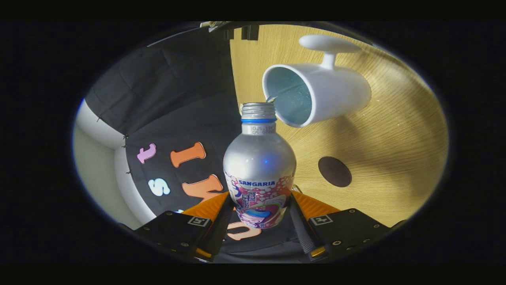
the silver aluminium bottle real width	5.8 centimeters
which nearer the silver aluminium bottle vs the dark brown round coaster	The silver aluminium bottle
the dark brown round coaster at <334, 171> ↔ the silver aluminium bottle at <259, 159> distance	18.7 centimeters
